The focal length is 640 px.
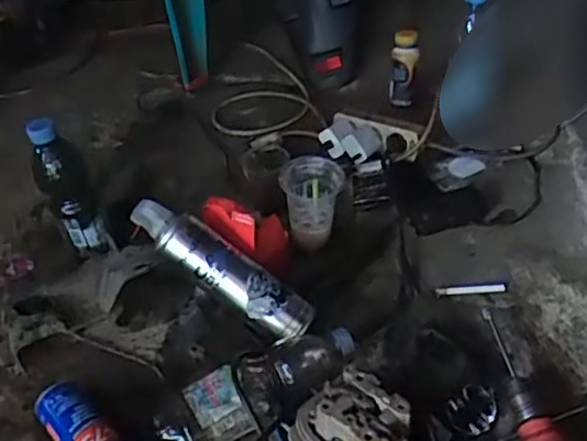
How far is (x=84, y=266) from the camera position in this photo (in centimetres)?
85.5

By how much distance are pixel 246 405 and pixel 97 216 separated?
34.1 cm

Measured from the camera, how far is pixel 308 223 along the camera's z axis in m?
0.897

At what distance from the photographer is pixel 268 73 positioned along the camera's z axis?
1285mm

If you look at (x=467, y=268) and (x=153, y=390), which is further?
(x=467, y=268)

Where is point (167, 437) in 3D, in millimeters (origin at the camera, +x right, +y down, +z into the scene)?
(-130, 224, 659)

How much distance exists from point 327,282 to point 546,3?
0.710 meters

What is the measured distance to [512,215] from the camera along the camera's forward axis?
921 millimetres

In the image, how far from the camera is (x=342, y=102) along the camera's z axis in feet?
4.059

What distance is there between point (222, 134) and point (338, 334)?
1.750ft

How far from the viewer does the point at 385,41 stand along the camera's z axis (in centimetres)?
127.1

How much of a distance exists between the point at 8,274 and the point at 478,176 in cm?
71.6

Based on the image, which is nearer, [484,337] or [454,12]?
[484,337]

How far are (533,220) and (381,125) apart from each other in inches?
10.82

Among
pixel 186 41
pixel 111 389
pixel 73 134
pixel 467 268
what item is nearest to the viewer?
pixel 111 389

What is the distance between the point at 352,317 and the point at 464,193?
29.9 cm

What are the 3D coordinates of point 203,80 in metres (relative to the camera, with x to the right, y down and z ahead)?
(-0.178, -0.277, 1.262)

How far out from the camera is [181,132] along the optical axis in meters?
1.149

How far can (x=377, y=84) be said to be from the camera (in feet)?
4.180

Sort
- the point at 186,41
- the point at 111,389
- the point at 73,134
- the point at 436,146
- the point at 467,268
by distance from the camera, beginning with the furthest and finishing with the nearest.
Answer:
the point at 186,41
the point at 73,134
the point at 436,146
the point at 467,268
the point at 111,389

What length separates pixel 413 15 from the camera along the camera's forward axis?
1.333 m

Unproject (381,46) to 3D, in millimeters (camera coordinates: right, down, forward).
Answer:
(177, -348, 1273)
